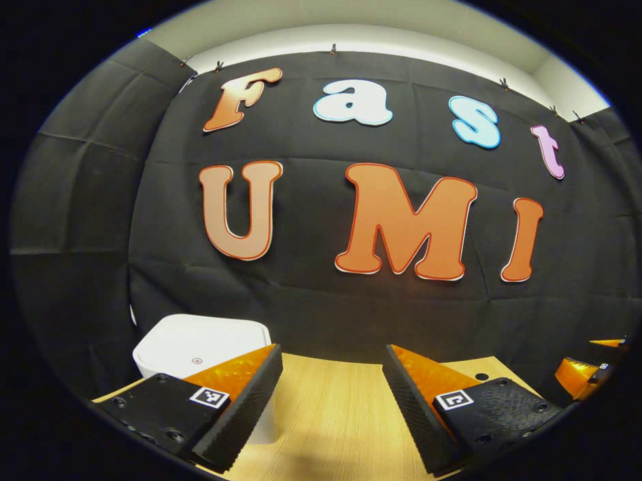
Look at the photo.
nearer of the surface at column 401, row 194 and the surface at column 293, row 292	The surface at column 401, row 194
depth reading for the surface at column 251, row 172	596 millimetres
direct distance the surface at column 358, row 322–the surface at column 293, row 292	223 millimetres
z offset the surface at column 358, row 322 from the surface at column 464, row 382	535 millimetres
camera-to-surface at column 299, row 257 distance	615 millimetres
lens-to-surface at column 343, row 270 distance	590 millimetres
